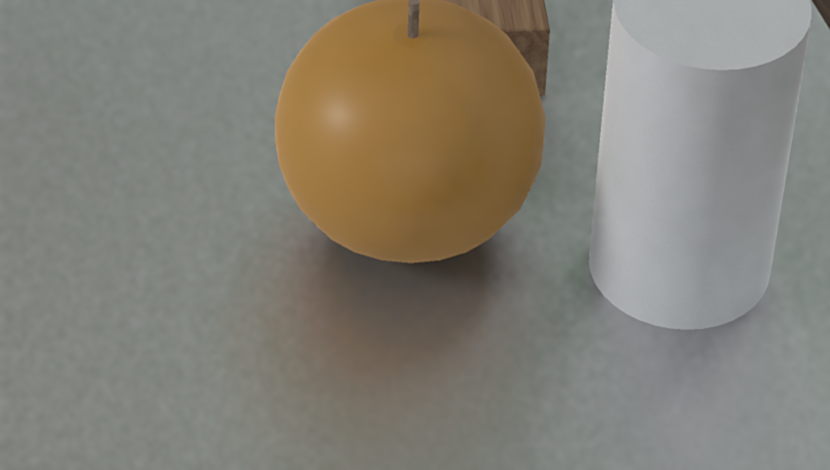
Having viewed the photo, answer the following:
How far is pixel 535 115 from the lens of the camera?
657mm

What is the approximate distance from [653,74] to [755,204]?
0.046 metres

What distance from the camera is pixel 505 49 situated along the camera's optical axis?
0.658m

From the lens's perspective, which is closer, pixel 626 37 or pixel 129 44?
pixel 626 37

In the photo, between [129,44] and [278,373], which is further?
[129,44]

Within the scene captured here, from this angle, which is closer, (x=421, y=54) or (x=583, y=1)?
(x=421, y=54)

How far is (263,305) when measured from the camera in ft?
2.195

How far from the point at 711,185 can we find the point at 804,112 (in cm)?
9.6

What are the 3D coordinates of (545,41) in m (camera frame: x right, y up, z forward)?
(0.033, 0.049, 0.711)

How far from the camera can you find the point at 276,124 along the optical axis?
664 mm

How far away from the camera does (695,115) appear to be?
619mm

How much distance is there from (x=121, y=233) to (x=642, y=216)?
129 millimetres

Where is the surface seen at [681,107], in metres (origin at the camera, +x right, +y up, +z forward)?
(0.058, 0.028, 0.619)

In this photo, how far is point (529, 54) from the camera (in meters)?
0.713

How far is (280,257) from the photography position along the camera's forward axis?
681 mm

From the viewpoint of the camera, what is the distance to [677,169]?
63.2cm

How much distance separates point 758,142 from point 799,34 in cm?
2.6

